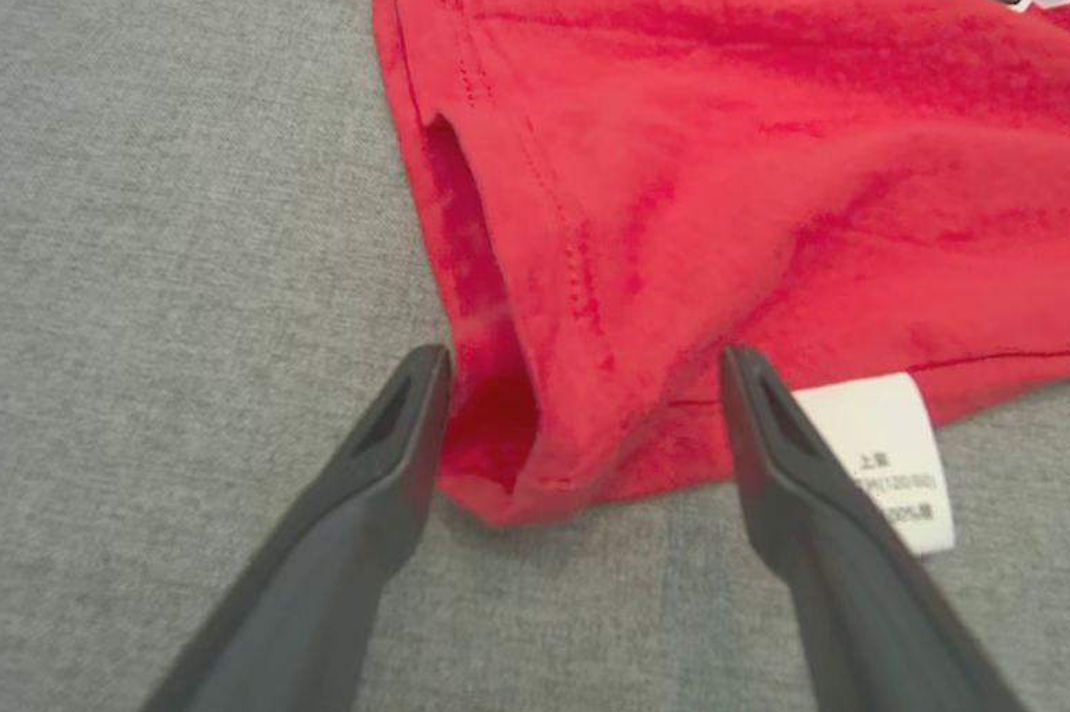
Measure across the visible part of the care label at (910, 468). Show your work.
Physical span ≈ 3.0 cm
Endpoints: (847, 381), (954, 528)
Span in pixels = √((954 - 847)² + (528 - 381)²) = 182 px
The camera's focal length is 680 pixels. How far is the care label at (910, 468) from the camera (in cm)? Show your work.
Distance from the camera = focal length × physical span / span in pixels = 680 × 3.0 / 182 = 11.2 cm
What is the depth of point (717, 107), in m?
0.162
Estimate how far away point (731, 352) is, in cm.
10.0
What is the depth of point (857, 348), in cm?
13.2
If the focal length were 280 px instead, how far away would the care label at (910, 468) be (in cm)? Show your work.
Distance from the camera = focal length × physical span / span in pixels = 280 × 3.0 / 182 = 4.6 cm
